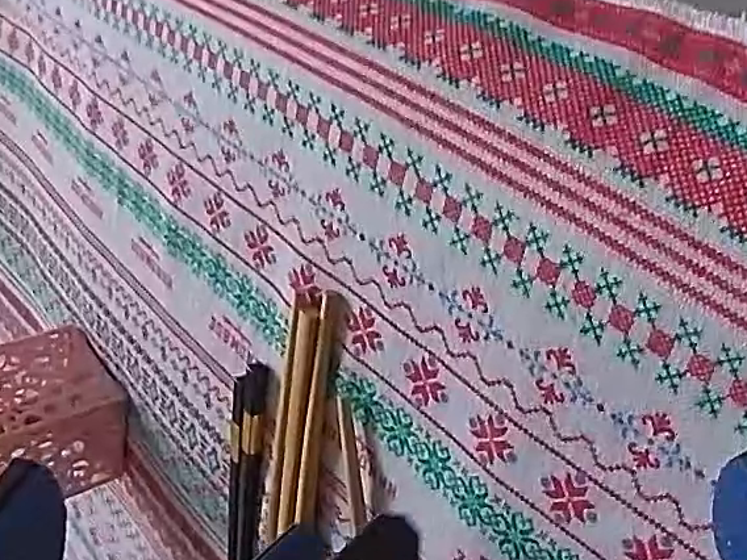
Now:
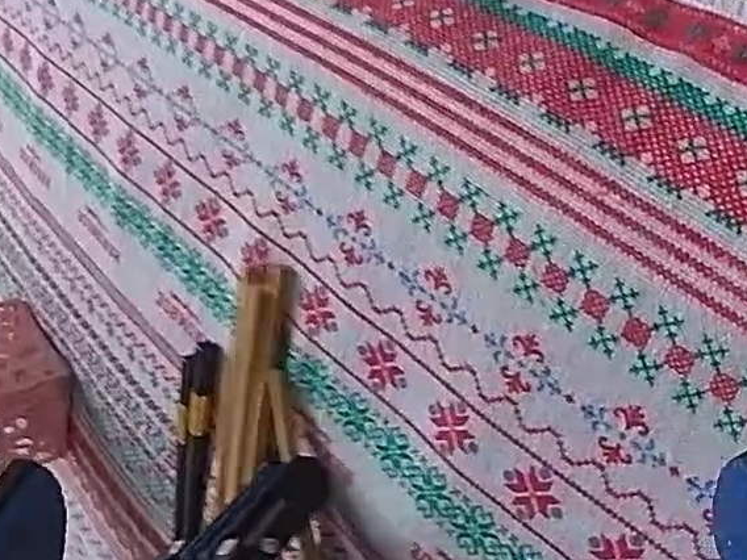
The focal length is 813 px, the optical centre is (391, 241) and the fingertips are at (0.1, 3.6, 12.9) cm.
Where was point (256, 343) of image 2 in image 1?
[307, 366]
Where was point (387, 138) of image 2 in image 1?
[423, 166]
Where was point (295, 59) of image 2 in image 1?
[334, 93]
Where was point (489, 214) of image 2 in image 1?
[521, 236]
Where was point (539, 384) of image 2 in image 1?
[572, 395]
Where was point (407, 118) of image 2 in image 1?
[441, 147]
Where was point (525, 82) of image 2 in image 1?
[550, 110]
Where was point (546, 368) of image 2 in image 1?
[578, 379]
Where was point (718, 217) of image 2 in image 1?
[732, 233]
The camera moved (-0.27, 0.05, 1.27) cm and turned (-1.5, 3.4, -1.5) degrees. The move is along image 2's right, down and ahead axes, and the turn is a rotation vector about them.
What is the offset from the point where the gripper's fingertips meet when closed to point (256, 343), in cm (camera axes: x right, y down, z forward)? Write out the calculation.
Match in image 1: (307, 366)
Lens distortion: small
Corrected for the turn = (307, 366) rotated by (1.5, -3.4, 1.5) degrees = (255, 342)
Parallax in x = 255 - 256 = -1 px, too small to triangulate
Estimated depth ≈ 26.0 cm
Right of the camera = (x - centre x) * depth / focal length = (256 - 391) * 26.0 / 813 = -4.3 cm
Down from the camera = (y - centre y) * depth / focal length = (343 - 241) * 26.0 / 813 = 3.3 cm
Offset = (right, down, depth) - fingertips = (-4.3, 3.3, 26.0) - (0.1, 3.6, 12.9) = (-4.4, -0.3, 13.1) cm
If I closed now, would that point be between the fingertips? no
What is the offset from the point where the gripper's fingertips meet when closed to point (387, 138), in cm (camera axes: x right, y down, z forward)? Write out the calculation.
Match in image 1: (423, 166)
Lens distortion: small
Corrected for the turn = (423, 166) rotated by (1.5, -3.4, 1.5) degrees = (377, 145)
Parallax in x = 377 - 387 = -10 px
Pixels from centre = 377 - 391 = -14 px
Depth = (focal length * move right - pixels from centre * move ahead) / parallax = (813 * (-0.27) - (-14) * 1.27) / (-10) = (-219.51 - (-17.78)) / (-10) = -201.73 / (-10) = 20.2 cm
Right of the camera = (x - centre x) * depth / focal length = (387 - 391) * 20.2 / 813 = -0.1 cm
Down from the camera = (y - centre y) * depth / focal length = (138 - 241) * 20.2 / 813 = -2.6 cm
Offset = (right, down, depth) - fingertips = (-0.1, -2.6, 20.2) - (0.1, 3.6, 12.9) = (-0.2, -6.2, 7.3) cm
If I closed now, would that point be between the fingertips? no
